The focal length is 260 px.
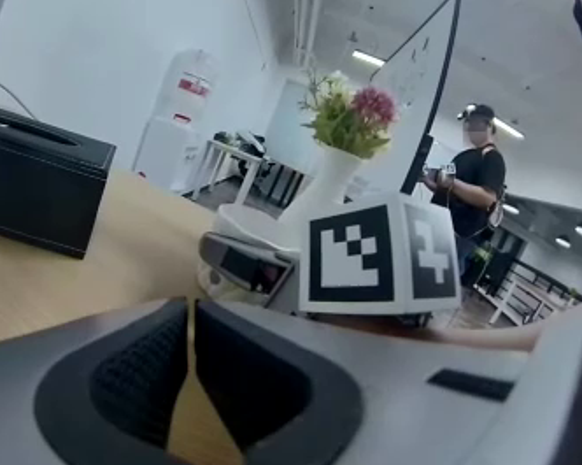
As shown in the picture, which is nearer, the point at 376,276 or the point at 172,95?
the point at 376,276

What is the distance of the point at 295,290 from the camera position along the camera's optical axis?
18.4 cm

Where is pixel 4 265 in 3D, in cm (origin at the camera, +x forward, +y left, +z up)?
(13.5, 22.1, -4.4)

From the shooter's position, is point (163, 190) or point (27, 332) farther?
point (163, 190)

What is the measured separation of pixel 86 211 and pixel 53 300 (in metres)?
0.09

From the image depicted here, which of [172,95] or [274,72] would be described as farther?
[274,72]

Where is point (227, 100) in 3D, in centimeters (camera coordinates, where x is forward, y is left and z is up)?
(269.0, 65.4, 147.8)

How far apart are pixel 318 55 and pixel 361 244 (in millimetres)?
5151

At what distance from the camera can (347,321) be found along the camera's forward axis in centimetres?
17.6

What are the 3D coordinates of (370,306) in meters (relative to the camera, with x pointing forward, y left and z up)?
(0.148, -0.042, -0.039)

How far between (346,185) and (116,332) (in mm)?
395

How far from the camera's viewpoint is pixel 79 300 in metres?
0.17

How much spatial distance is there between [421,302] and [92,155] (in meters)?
0.28

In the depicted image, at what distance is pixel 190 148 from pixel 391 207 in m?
1.60

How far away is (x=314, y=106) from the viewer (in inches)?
15.23

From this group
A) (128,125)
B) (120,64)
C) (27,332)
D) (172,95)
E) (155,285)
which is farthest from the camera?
(172,95)

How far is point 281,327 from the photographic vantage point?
0.09 m

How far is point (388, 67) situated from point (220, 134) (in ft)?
6.83

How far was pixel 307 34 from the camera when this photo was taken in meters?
3.46

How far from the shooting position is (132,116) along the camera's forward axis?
1.17 metres

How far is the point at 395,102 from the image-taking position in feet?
1.21

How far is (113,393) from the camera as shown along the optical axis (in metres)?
0.06

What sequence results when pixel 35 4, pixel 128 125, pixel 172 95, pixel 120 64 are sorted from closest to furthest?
1. pixel 35 4
2. pixel 120 64
3. pixel 128 125
4. pixel 172 95
